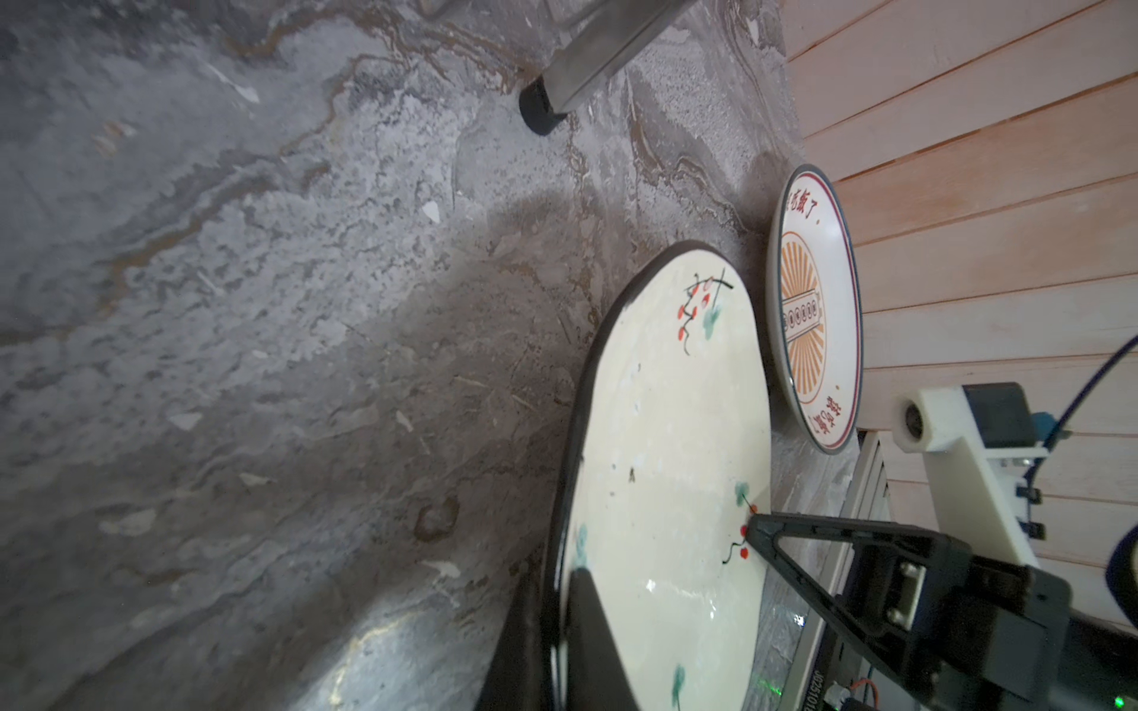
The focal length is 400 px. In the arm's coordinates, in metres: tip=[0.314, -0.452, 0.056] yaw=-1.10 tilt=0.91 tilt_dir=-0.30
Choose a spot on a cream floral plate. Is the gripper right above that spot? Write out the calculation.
Cream floral plate: at (665, 467)
Going straight down, the gripper lands at: (481, 552)
Offset right in the picture ≈ 0.069 m
Offset up in the picture ≈ 0.020 m
Picture right, in the arm's axes = (cos(yaw), sin(yaw)) = (cos(-1.10), sin(-1.10)) = (0.454, -0.891)
Picture up, in the arm's axes = (-sin(yaw), cos(yaw)) = (0.891, 0.454)
Move = offset right × picture right + offset up × picture up = 0.069 × (0.454, -0.891) + 0.020 × (0.891, 0.454) = (0.049, -0.052) m
New position = tip + move = (0.314, -0.452) + (0.049, -0.052) = (0.363, -0.504) m
Length of the move = √(0.049² + (-0.052)²) = 0.071 m
Lined up (within 0.02 m)? 0.071 ≥ 0.02, so no
